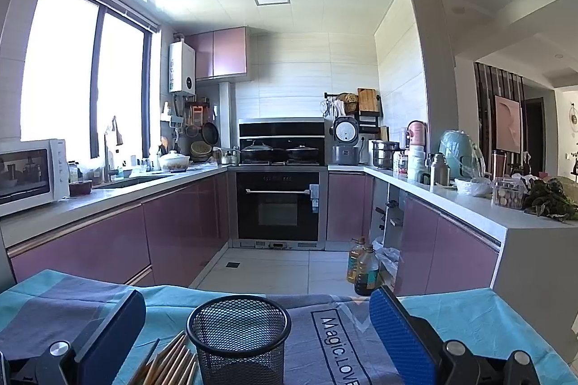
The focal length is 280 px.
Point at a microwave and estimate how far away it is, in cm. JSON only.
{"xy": [30, 172], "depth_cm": 71.7}
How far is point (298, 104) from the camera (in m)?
2.689
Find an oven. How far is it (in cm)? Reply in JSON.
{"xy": [280, 210], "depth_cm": 245.4}
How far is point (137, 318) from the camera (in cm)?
9.1
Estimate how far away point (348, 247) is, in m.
2.402
